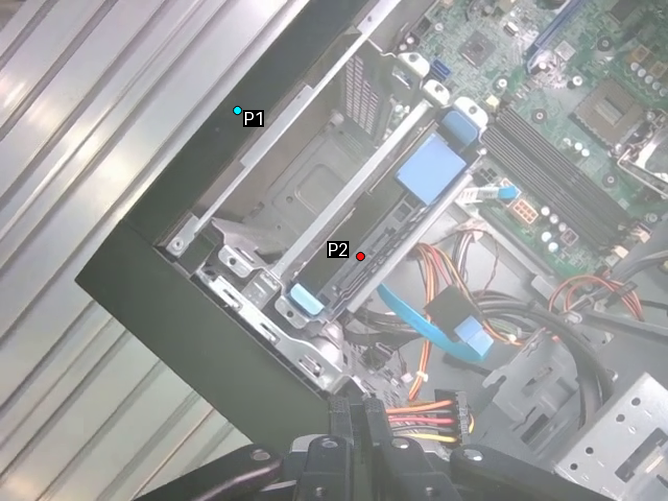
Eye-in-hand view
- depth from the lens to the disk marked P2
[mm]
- Roughly 195 millimeters.
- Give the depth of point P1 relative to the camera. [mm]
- Roughly 174 millimeters.
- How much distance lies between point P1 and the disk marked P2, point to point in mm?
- Roughly 84 millimeters.
